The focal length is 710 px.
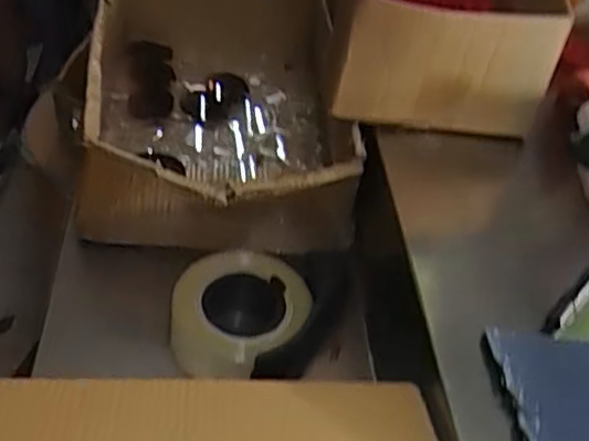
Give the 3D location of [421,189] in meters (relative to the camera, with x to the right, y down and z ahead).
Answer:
(0.137, -0.033, 0.759)

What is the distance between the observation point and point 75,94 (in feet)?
3.671

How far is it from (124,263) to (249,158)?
255 millimetres

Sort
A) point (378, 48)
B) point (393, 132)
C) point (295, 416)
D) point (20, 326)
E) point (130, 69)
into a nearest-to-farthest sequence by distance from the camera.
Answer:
point (295, 416) < point (378, 48) < point (393, 132) < point (130, 69) < point (20, 326)

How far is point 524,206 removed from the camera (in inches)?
29.61

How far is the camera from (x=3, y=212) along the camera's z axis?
1.704 meters

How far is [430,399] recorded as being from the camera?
19.58 inches

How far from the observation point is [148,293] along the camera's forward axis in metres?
0.727

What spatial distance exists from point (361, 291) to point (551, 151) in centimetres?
24.0

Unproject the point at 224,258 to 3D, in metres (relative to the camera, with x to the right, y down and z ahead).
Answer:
(-0.063, 0.034, 0.647)

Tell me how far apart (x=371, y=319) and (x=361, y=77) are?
26.5cm

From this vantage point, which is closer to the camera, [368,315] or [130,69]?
[368,315]

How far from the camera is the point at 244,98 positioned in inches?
37.31

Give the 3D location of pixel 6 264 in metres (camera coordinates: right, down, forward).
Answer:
(-0.658, 0.100, 1.628)

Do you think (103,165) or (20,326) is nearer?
(103,165)

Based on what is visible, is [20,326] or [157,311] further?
[20,326]

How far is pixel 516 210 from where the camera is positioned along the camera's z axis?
75.8cm

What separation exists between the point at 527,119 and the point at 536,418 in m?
0.331

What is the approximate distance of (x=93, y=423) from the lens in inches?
17.65

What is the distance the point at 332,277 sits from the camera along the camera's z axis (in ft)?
2.444

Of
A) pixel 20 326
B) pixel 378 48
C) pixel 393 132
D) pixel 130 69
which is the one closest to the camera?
pixel 378 48

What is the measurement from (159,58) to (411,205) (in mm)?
392

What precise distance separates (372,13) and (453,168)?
0.697ft
